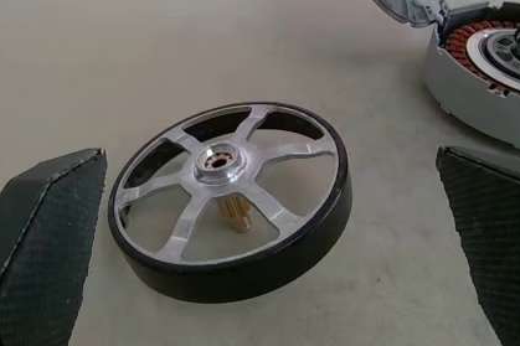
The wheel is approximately 6.7 cm in width.
